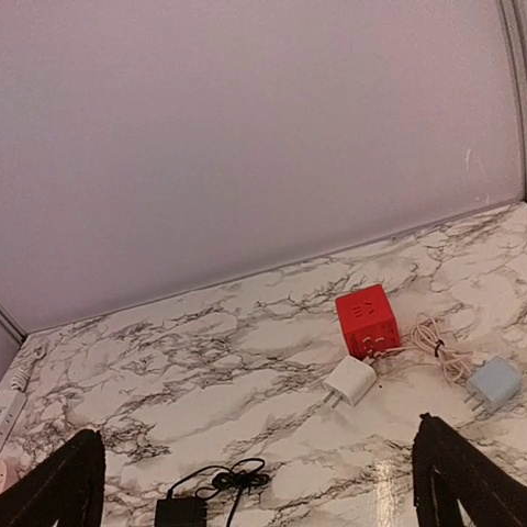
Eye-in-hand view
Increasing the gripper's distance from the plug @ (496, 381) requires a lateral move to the left.
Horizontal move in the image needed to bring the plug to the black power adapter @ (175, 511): left.
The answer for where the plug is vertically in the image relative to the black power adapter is up.
